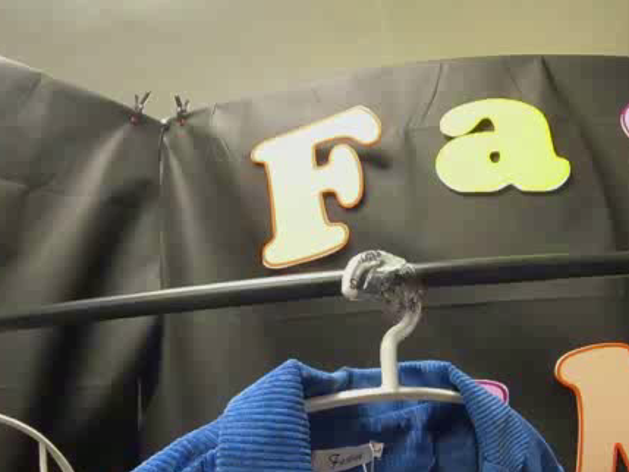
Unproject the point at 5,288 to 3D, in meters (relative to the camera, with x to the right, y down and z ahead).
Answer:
(-0.465, 0.063, 0.595)

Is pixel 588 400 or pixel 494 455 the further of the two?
pixel 588 400

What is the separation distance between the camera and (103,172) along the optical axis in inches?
35.04

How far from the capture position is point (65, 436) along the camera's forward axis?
0.584 m

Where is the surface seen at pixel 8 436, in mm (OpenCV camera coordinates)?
(-432, 292, 494)

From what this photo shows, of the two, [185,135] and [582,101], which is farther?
[185,135]

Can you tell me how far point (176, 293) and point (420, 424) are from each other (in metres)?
0.176

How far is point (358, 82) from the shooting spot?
0.960 meters

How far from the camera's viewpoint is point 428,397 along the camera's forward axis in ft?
0.804

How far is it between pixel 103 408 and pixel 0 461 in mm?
223

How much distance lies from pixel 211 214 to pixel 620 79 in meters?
0.895

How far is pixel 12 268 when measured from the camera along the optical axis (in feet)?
2.031

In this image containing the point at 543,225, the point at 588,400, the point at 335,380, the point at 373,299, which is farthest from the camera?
the point at 543,225

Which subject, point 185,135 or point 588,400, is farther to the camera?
point 185,135

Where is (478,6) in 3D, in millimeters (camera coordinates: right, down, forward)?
(542, -909, 1335)

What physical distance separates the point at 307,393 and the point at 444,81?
0.845 meters

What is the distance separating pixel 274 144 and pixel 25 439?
0.759 m

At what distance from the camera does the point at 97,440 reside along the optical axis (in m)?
0.634

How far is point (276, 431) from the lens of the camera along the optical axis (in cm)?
17.0

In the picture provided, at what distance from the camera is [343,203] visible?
819mm

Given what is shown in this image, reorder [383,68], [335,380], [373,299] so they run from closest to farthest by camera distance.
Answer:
[335,380] < [373,299] < [383,68]

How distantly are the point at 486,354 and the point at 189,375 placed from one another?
20.54 inches

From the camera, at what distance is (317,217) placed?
83.0 cm
